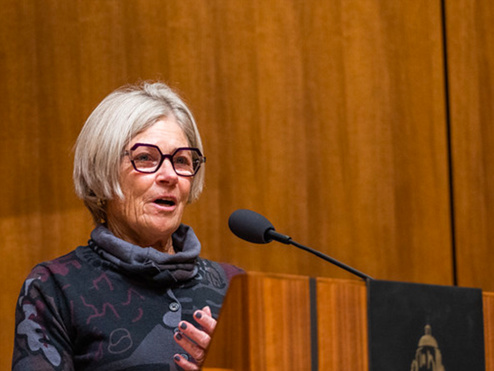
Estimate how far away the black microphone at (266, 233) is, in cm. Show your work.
Edges: (229, 217), (370, 279)
Physical size across the line of sight ≈ 19.7 cm
Size in pixels = √((370 − 229)² + (279 − 217)²) = 154 px
Focal length ≈ 3230 px
Depth = focal length × physical size / size in pixels = 3230 × 19.7 / 154 = 413.2 cm
